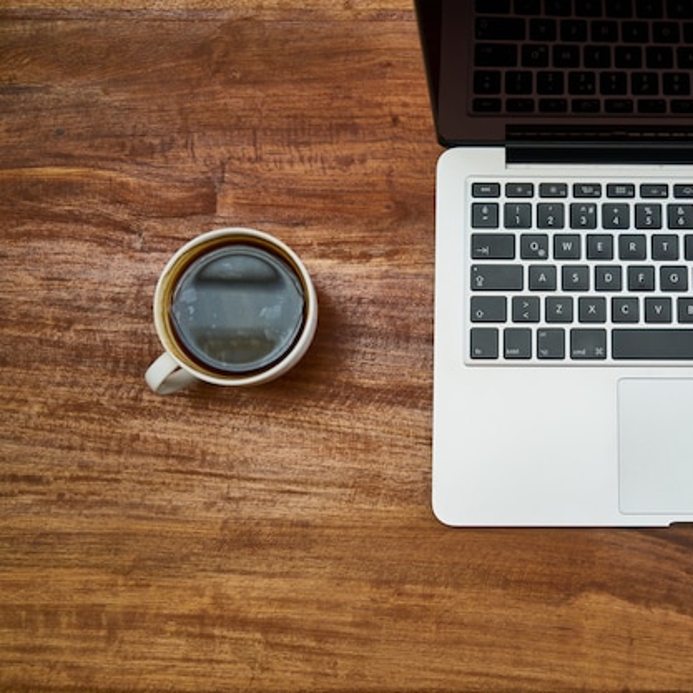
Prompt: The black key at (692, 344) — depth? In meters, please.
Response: 0.873 meters or so.

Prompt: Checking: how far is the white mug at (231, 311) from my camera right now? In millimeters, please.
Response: The camera is 861 millimeters from the white mug at (231, 311).

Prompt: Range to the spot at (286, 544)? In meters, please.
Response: Estimated at 0.880 meters.

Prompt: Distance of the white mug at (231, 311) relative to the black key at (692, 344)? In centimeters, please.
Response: Roughly 26.6 centimeters.

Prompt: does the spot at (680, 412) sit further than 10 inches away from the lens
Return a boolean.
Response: true

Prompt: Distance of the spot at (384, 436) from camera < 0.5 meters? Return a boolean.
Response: false

